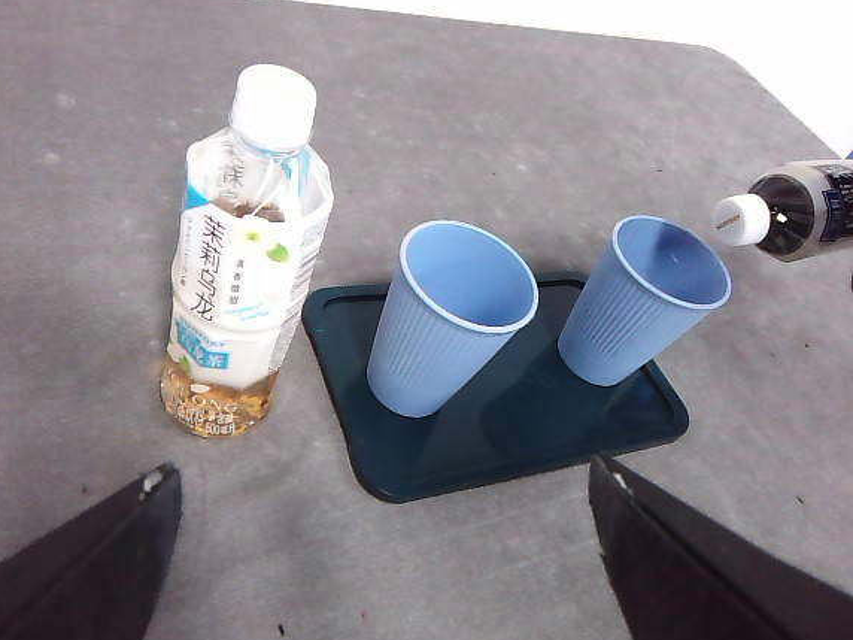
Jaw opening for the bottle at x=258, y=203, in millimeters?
around 58 millimeters
